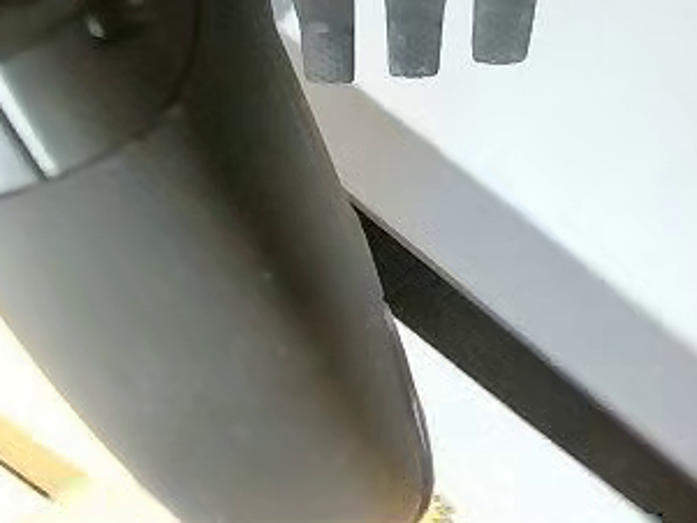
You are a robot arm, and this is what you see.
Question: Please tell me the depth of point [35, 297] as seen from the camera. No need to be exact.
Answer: 65 mm.

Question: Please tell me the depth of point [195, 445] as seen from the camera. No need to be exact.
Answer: 81 mm.

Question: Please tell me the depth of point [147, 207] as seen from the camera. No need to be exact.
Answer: 59 mm.

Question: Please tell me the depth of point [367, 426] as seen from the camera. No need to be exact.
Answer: 90 mm.

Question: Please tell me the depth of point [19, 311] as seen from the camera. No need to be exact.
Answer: 68 mm.

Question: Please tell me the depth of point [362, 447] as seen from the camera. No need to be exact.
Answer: 91 mm.

